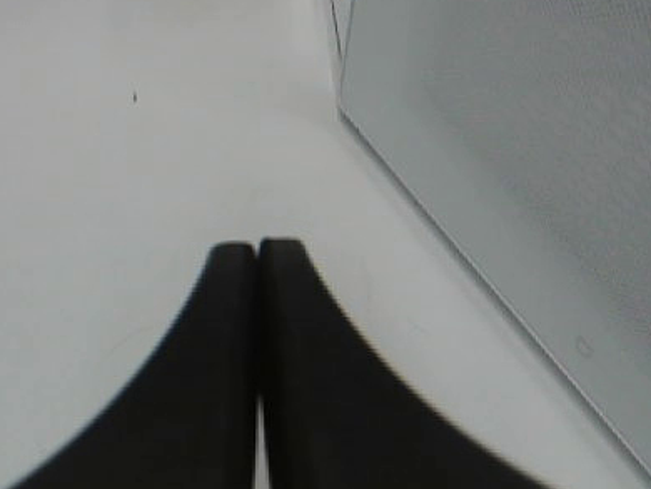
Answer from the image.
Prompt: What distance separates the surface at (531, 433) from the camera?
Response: Depth: 36.2 centimeters.

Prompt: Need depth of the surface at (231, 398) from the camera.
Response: About 8.1 centimeters.

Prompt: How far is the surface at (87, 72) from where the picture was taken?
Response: Somewhere near 46.6 centimeters.

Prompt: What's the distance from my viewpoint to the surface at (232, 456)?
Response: Around 7.1 centimeters.

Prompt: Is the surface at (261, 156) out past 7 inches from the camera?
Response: Yes.

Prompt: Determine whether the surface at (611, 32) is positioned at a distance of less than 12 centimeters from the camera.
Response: No.

